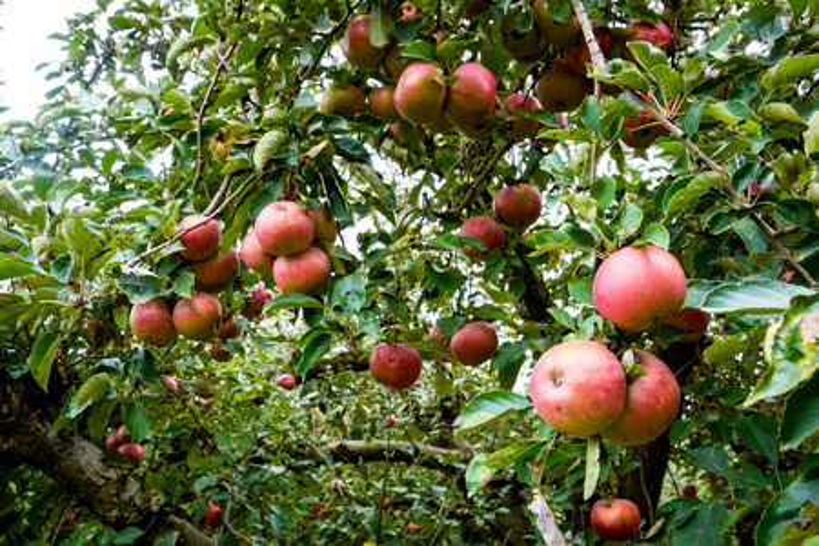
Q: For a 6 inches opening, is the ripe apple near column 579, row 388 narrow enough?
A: Yes.
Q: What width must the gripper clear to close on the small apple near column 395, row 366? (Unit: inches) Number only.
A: 3.0
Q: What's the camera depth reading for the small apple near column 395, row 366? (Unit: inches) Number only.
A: 45.6
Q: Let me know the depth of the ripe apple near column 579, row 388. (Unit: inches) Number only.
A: 23.8
